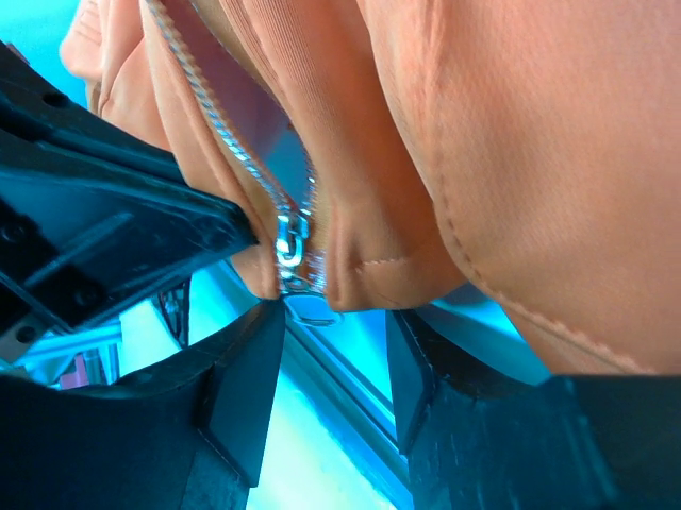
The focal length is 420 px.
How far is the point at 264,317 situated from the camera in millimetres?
119

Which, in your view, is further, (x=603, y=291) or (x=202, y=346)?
(x=202, y=346)

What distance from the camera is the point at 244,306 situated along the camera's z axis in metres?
0.256

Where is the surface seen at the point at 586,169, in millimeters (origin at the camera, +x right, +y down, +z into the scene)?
(37, -13, 64)

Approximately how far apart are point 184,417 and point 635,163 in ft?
0.253

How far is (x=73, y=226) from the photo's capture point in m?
0.130

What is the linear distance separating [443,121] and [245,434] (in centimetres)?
8.1

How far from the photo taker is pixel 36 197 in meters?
0.126

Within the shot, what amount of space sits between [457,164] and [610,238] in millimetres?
27

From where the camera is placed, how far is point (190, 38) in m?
0.091

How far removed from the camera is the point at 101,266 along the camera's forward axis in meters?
0.139

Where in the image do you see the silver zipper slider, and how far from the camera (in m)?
(292,250), 0.112 m

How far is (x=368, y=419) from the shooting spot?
174 mm

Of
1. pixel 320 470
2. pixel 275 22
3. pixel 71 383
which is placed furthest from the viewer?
pixel 71 383

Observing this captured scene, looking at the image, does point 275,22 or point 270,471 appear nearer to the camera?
point 275,22

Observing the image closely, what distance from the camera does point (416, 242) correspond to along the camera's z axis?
0.100 metres

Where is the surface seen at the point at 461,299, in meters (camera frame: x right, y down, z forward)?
(0.034, 0.014, 0.126)

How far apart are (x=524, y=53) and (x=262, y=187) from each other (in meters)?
0.069
